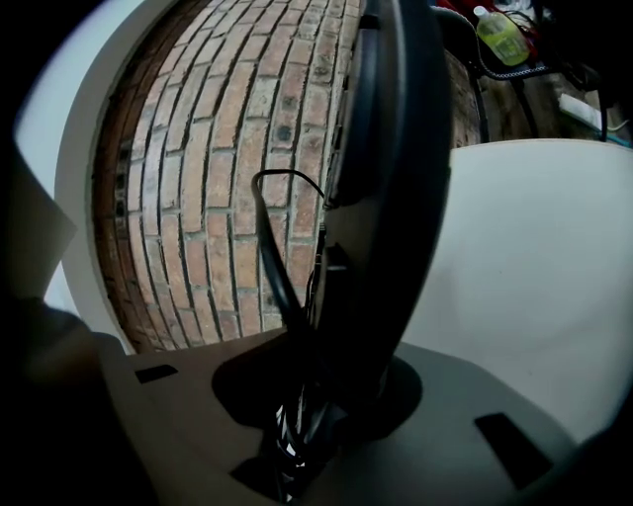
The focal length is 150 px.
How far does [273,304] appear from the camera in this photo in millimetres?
389

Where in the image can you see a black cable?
(274,263)

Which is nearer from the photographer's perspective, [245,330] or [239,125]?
[239,125]

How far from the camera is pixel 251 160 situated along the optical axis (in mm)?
286

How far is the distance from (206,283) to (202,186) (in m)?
0.238

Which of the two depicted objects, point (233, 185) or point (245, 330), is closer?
point (233, 185)

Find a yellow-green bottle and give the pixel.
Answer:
[500, 35]

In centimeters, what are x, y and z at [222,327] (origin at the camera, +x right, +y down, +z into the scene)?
(-28.4, 21.9, 37.4)

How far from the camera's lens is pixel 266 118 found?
264 mm

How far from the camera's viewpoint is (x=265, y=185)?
30.7 centimetres

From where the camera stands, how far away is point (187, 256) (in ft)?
1.002

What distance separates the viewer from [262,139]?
27.7 centimetres

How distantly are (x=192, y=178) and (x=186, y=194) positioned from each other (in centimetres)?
3.9

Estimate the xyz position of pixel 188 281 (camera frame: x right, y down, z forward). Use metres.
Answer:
(-0.341, 0.072, 0.320)

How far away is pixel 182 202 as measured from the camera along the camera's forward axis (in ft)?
0.890

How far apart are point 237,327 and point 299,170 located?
45.4 cm

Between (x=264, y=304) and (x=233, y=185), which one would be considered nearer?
(x=233, y=185)

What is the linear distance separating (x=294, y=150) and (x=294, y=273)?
0.293 metres

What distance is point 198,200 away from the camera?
0.281 meters
